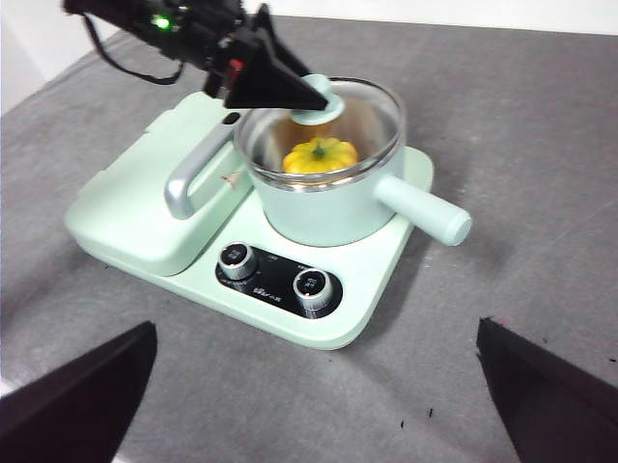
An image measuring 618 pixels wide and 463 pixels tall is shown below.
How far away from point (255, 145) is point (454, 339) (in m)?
0.264

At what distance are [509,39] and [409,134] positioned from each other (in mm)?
266

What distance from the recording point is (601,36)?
2.141 ft

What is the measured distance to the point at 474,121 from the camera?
0.585 m

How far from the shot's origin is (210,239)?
455mm

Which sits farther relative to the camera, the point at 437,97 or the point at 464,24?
the point at 464,24

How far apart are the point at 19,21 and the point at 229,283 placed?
4.443 feet

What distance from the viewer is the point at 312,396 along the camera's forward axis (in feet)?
1.286

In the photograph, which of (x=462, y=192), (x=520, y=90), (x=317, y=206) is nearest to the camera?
(x=317, y=206)

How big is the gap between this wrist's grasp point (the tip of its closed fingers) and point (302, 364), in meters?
0.305

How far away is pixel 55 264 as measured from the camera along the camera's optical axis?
552 millimetres

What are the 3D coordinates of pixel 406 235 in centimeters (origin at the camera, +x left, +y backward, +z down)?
(-8.8, -42.7, 0.6)

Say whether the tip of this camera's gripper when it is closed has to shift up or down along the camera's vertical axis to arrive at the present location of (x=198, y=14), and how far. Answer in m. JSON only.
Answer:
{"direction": "up", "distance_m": 0.185}

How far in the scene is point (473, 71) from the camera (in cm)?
65.4

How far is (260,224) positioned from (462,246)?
216mm

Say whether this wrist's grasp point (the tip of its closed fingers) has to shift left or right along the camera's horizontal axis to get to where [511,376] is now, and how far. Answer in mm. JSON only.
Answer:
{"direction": "right", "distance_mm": 45}

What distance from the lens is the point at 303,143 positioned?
0.459m

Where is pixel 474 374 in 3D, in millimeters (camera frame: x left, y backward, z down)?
(-137, -380, 126)

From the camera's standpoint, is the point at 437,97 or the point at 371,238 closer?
the point at 371,238

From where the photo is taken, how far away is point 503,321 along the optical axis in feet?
1.329

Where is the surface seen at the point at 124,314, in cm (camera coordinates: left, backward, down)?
(21.4, -48.5, 9.4)

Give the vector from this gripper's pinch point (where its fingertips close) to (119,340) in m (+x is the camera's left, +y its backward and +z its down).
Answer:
(0.049, 0.016, -0.002)

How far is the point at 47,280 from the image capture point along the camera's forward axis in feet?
1.765

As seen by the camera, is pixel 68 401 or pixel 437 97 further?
pixel 437 97

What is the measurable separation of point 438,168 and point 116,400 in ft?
1.627

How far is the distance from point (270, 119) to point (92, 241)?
0.225 m

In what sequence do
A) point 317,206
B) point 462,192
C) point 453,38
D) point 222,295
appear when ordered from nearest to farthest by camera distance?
point 317,206 < point 222,295 < point 462,192 < point 453,38
